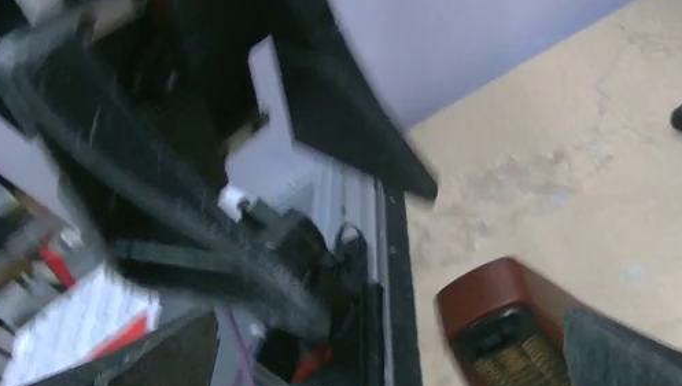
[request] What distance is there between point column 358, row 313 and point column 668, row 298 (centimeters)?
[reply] 27.0 cm.
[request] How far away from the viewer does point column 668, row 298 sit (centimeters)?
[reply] 38.4 cm.
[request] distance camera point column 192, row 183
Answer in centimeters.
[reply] 18.7 cm.
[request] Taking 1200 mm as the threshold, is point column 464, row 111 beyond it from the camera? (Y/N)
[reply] N.
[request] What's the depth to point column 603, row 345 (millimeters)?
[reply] 114 mm.
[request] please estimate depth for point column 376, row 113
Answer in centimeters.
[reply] 22.7 cm.
